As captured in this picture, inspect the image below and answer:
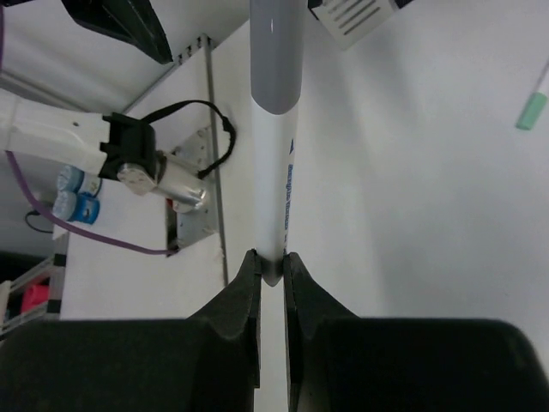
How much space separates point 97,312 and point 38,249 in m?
1.246

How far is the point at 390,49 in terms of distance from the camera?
40.2 cm

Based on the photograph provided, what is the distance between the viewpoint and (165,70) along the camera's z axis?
77.2cm

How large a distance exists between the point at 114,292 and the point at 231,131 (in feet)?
1.238

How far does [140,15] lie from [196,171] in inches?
16.41

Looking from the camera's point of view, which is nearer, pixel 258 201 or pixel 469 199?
pixel 258 201

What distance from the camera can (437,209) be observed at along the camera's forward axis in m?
0.322

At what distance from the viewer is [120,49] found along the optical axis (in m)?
0.709

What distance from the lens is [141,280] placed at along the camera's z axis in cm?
58.6

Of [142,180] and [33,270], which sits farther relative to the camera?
[33,270]

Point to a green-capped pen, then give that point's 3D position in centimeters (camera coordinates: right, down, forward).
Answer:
[531,112], at (21.7, -8.5, 28.9)

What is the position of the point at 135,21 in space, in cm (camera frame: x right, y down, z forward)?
(-5.6, -7.2, 12.8)

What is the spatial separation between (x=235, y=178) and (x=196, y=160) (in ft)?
0.313

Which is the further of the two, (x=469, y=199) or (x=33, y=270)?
(x=33, y=270)

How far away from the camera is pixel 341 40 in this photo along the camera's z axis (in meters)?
0.432

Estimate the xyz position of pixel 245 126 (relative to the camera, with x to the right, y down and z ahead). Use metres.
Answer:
(-0.055, -0.131, 0.528)

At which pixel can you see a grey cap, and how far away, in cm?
(276,64), 7.3 cm

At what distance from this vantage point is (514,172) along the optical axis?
0.291 metres

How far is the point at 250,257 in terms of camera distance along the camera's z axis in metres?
0.134
